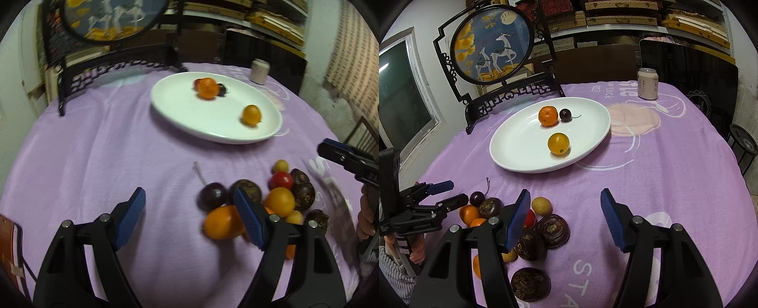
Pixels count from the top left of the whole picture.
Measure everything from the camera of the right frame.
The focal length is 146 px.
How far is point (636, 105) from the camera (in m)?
0.345
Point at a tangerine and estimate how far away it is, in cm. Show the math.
Location: (548, 115)
Edges: (545, 106), (550, 127)
Span in the image = sqrt((550 - 545)^2 + (127 - 106)^2) = 22 px
Actual span ≈ 4.8 cm
Distance = focal length * actual span / span in the image = 146 * 4.8 / 22 = 31.9 cm
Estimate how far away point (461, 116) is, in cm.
113.3
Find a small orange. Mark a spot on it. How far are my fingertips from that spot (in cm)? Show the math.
Where the fingertips would meet: at (567, 194), depth ≈ 12.9 cm
Small orange: at (558, 143), depth ≈ 23.4 cm
Forward = object depth - fingertip depth = 23.4 - 12.9 = 10.5 cm
Right of the fingertips ≈ -1.4 cm
Down from the fingertips ≈ -5.4 cm
Distance = sqrt(forward^2 + right^2 + down^2) = sqrt(10.5^2 + (-1.4)^2 + (-5.4)^2) = 11.9 cm
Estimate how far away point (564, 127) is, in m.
0.318
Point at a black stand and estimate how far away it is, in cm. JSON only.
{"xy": [493, 45], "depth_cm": 33.7}
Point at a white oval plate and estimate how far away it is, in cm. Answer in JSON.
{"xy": [512, 151], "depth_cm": 29.0}
